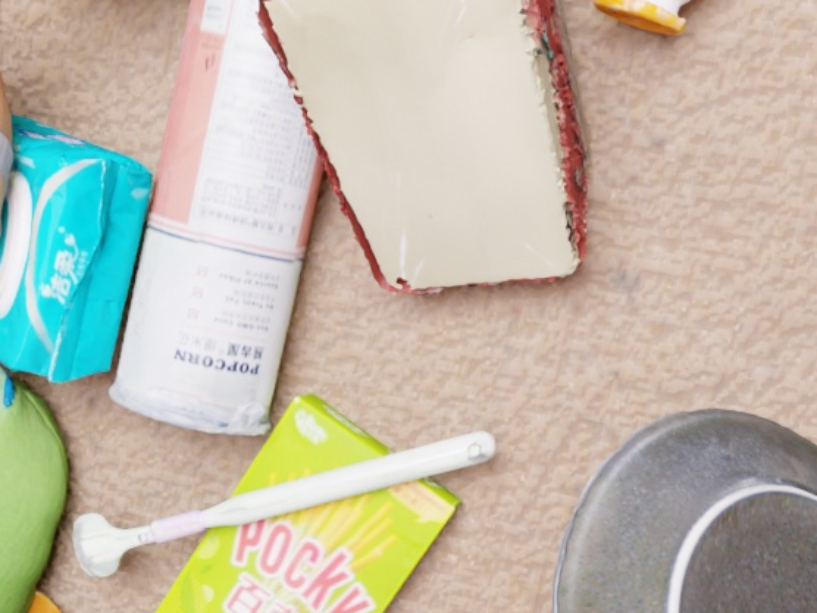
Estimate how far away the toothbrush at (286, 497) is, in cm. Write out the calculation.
Opposite edges: (71, 545), (494, 455)
Real size parallel to the image plane ≈ 18.3 cm
Apparent size = √((494 − 71)² + (545 − 455)²) = 432 px
Focal length ≈ 1350 px
Depth = focal length × real size ÷ apparent size = 1350 × 18.3 ÷ 432 = 57.2 cm
